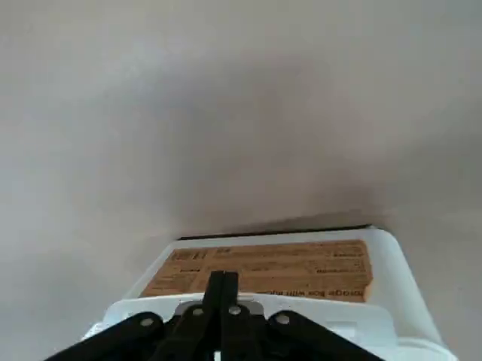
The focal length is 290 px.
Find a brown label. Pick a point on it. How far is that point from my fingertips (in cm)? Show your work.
Where the fingertips would meet: at (226, 283), depth ≈ 15.6 cm
Brown label: at (332, 270), depth ≈ 18.5 cm
Forward = object depth − fingertip depth = 18.5 − 15.6 = 2.9 cm
Right of the fingertips ≈ 6.6 cm
Down from the fingertips ≈ 0.2 cm
Straight-line distance = √(forward² + right² + down²) = √(2.9² + 6.6² + 0.2²) = 7.2 cm
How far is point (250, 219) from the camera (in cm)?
24.8
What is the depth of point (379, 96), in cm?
18.3
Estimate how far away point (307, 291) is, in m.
0.17
